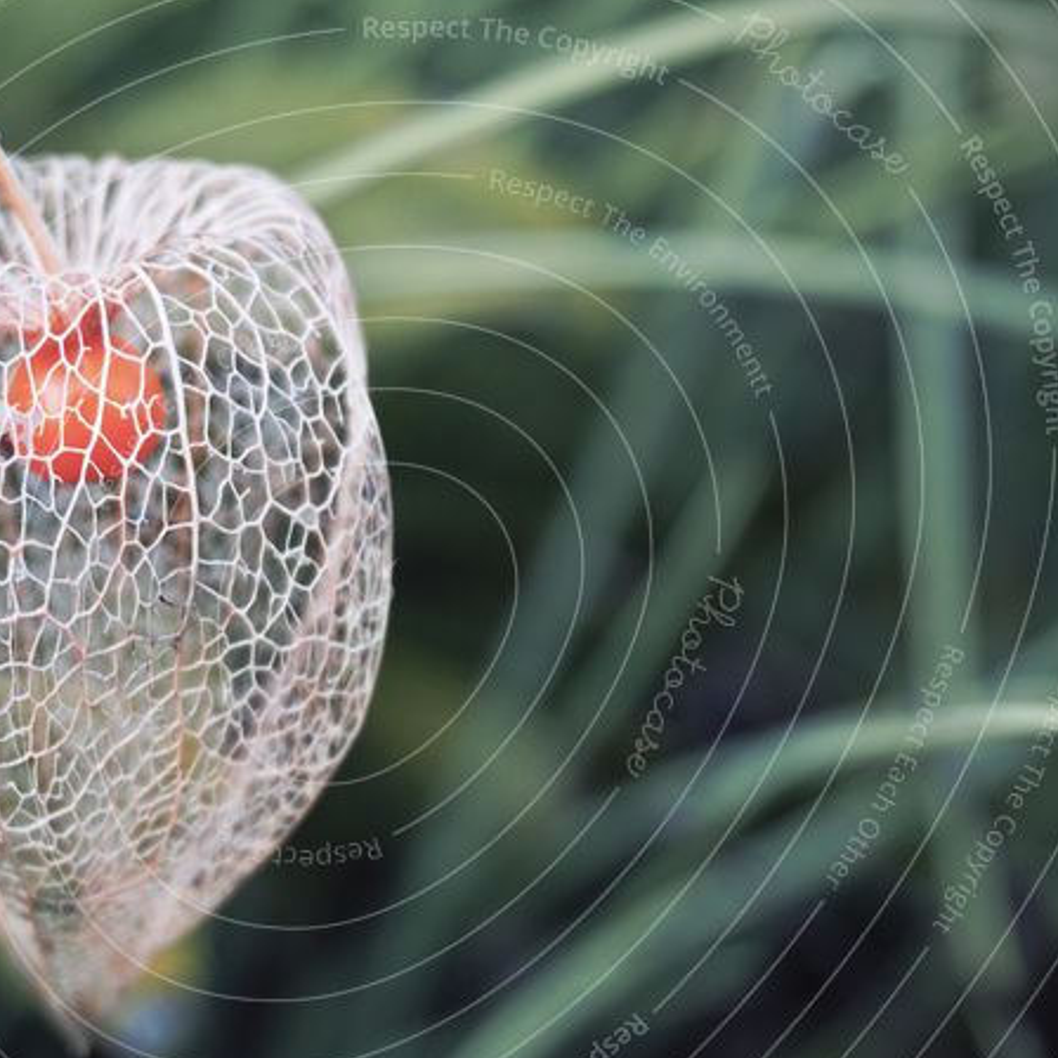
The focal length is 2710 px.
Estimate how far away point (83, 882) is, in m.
0.18
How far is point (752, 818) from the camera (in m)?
0.20
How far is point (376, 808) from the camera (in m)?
0.20
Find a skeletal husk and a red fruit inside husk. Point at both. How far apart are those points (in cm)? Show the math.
Skeletal husk: at (50, 591), depth ~ 17.3 cm
Red fruit inside husk: at (83, 402), depth ~ 17.0 cm
Difference across the image ~ 1.2 cm
Depth difference = 17.3 - 17.0 = 0.3 cm
Straight-line distance = sqrt(difference across the image**2 + depth difference**2) = sqrt(1.2**2 + 0.3**2) = 1.2 cm
